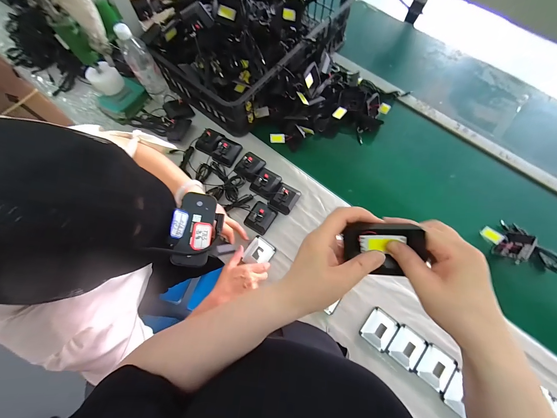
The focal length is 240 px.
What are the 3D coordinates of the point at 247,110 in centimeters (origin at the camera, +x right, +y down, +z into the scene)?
(-9.1, -29.0, 70.6)

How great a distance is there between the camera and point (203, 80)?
0.684 meters

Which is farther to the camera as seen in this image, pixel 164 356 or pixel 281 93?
pixel 281 93

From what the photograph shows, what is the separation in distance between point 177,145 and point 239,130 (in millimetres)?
210

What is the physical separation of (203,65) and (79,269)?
637mm

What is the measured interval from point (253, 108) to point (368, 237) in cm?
60.4

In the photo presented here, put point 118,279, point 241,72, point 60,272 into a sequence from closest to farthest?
point 60,272, point 118,279, point 241,72

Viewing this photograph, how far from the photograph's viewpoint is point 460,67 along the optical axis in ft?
2.729

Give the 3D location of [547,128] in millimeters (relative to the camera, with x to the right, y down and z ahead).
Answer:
(867, -261, 770)

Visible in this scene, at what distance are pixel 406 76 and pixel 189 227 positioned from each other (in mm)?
947

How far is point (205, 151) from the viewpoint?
0.720 metres

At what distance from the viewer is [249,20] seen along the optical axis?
2.062ft

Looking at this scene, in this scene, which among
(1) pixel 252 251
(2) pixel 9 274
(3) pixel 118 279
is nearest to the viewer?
(2) pixel 9 274

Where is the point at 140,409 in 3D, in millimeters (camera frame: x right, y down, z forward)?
(-119, 172, 205)

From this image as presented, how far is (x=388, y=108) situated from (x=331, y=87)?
19.4cm

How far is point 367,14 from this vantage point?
97.7 cm

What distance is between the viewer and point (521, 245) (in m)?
0.612

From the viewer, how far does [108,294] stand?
435mm

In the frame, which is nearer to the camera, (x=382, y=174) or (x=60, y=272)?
(x=60, y=272)

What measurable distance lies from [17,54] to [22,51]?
0.025 meters

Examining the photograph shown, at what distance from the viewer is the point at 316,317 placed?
58.8 centimetres

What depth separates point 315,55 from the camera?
80.0 centimetres

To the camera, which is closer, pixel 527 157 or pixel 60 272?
pixel 60 272
